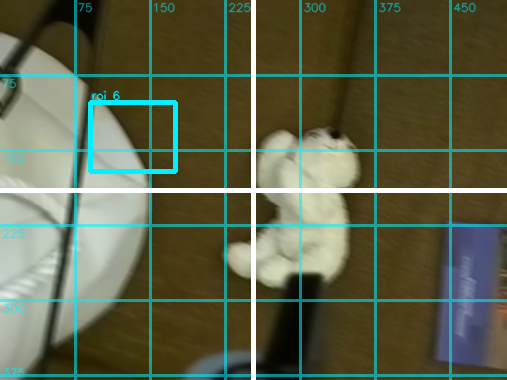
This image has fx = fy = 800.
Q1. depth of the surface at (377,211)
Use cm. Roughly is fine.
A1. 84

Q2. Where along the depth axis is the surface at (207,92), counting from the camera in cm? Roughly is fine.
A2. 88

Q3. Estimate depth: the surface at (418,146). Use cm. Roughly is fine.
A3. 82

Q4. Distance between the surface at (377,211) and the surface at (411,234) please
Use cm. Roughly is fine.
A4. 4

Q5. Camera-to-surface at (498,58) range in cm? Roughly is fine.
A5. 77

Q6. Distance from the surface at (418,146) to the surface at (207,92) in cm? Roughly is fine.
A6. 23

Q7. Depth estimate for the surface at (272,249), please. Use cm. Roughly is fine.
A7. 85

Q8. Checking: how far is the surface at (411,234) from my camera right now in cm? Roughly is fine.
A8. 83

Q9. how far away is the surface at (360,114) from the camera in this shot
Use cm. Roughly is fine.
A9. 83

